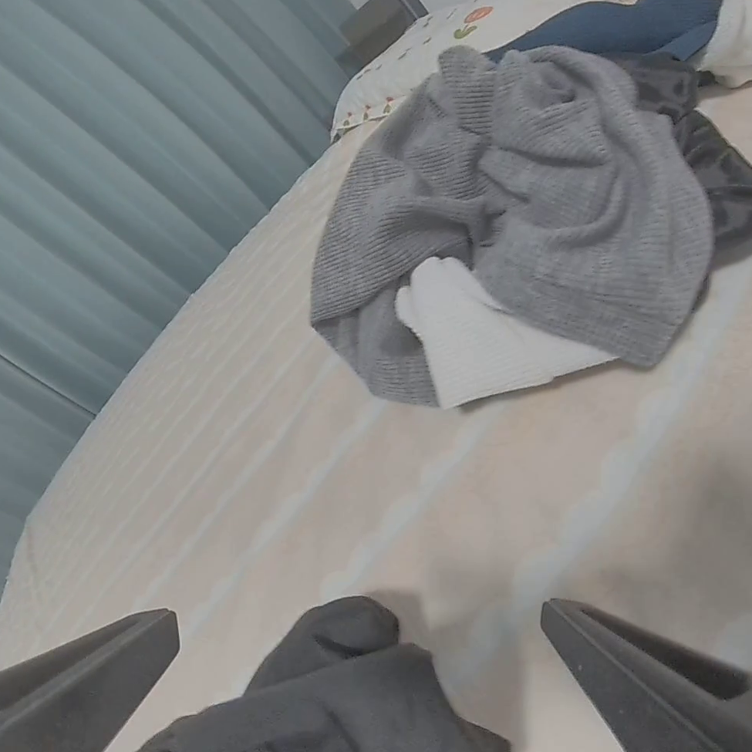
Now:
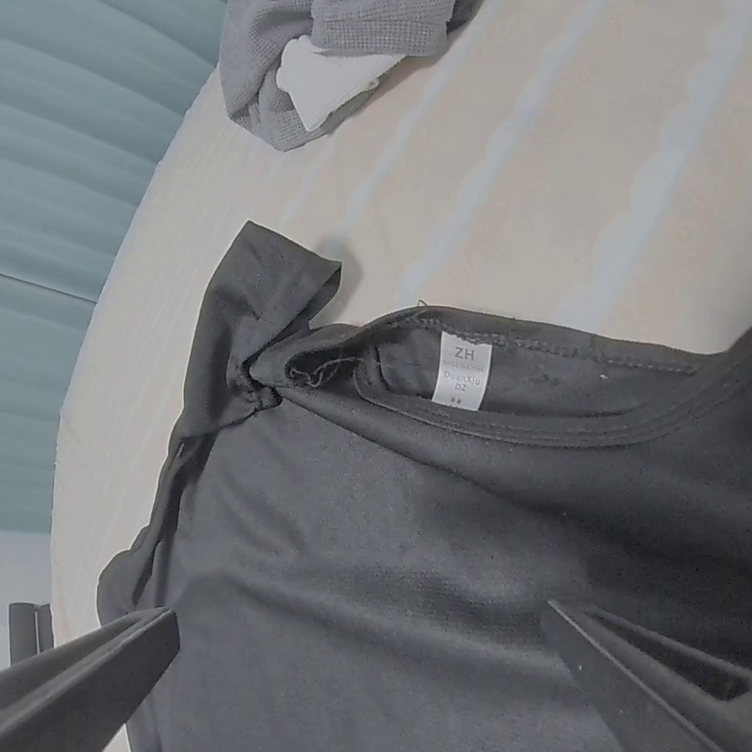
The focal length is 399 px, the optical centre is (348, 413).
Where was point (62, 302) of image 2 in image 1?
[54, 401]
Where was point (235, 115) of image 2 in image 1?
[319, 322]
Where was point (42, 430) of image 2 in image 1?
[2, 523]
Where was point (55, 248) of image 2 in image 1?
[60, 345]
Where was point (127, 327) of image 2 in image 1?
[119, 494]
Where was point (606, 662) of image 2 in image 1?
on the gripper
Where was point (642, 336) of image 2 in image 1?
out of view
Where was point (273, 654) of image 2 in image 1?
out of view
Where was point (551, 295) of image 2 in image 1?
out of view
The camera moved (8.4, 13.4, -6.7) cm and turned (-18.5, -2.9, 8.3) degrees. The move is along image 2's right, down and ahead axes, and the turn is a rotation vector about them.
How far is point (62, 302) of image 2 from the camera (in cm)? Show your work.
In image 1: (54, 401)
Lens distortion: too large to triangulate
Depth ≈ 133.9 cm
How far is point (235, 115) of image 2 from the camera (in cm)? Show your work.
In image 1: (319, 322)
Lens distortion: too large to triangulate
Depth ≈ 32.0 cm
